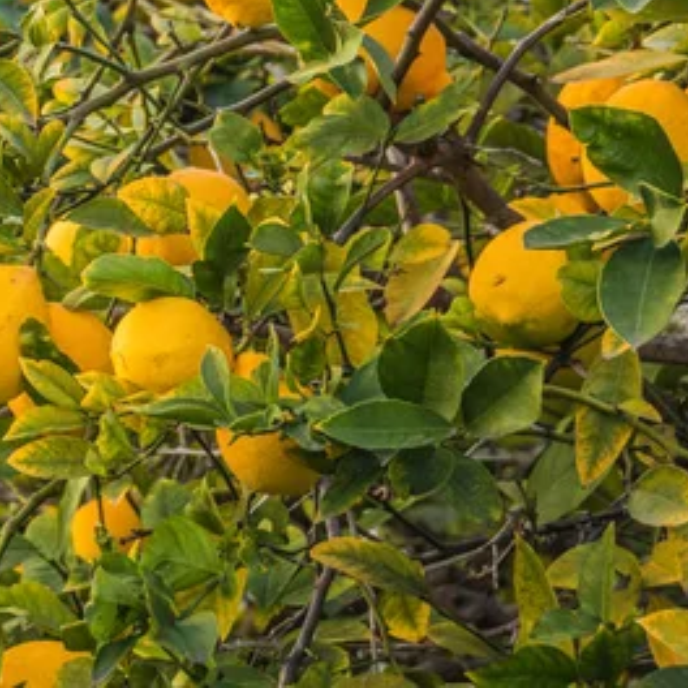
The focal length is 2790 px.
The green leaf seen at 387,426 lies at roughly 134.5 cm from the camera.
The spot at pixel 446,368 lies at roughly 137.7 cm from the camera.
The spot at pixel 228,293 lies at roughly 145.2 cm from the camera.
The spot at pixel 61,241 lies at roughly 155.1 cm from the camera.
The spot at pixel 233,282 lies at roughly 145.1 cm from the camera.
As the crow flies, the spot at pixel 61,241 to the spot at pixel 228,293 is 13.4 cm.
